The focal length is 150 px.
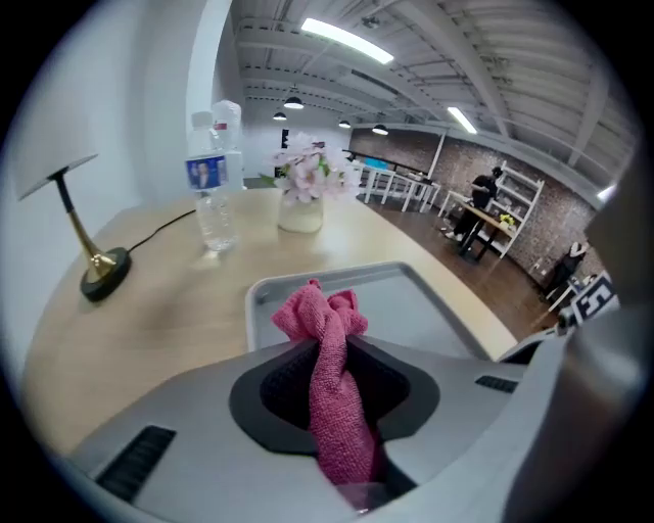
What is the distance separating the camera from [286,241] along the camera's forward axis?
0.31 m

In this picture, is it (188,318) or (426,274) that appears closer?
(188,318)

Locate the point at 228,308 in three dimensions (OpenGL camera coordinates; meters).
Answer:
(-0.130, -0.065, -0.175)

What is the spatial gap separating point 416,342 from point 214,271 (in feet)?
1.02

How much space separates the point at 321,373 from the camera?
83 millimetres

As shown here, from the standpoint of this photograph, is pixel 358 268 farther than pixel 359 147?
No

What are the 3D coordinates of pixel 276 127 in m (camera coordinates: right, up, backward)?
(-1.541, 3.933, -3.633)

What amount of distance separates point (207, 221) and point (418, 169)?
19.220 ft

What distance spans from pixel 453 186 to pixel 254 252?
5367mm

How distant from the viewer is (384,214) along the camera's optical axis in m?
2.87

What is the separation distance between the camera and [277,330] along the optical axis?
6.05 inches

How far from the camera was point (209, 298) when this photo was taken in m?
0.18

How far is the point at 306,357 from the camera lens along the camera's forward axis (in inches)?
3.20

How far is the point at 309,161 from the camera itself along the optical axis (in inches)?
9.01

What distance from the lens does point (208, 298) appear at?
179 millimetres

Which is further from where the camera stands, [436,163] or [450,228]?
[436,163]

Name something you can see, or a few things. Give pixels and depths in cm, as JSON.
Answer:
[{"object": "white vase", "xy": [301, 212], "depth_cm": 30.9}]

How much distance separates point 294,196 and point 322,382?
264mm
